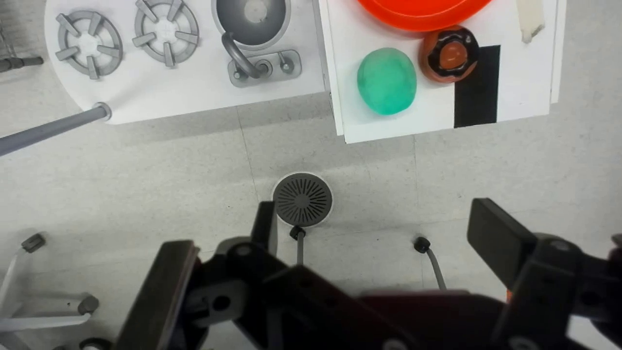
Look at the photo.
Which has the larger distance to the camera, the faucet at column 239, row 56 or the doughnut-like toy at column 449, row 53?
The faucet.

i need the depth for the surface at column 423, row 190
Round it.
134 centimetres.

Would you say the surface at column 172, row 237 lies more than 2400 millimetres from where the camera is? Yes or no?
No.

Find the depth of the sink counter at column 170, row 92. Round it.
78 centimetres.

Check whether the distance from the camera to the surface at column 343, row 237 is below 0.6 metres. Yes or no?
No.

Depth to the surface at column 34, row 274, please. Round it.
150 centimetres.

